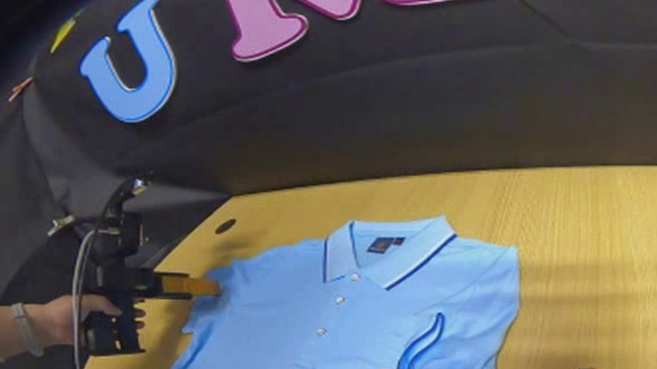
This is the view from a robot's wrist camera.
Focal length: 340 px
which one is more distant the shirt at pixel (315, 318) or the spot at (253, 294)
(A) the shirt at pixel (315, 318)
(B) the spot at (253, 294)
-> (B) the spot at (253, 294)
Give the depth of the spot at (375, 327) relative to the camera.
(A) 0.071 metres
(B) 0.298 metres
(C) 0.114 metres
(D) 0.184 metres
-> (B) 0.298 metres
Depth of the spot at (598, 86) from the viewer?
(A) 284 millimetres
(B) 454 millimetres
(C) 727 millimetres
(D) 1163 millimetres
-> (A) 284 millimetres
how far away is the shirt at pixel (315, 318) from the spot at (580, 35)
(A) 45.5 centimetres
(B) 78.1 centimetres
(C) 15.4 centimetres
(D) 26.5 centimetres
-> (A) 45.5 centimetres
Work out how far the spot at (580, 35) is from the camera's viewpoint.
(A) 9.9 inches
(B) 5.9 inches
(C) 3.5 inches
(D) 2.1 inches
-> (A) 9.9 inches
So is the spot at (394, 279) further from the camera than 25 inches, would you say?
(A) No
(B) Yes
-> (A) No
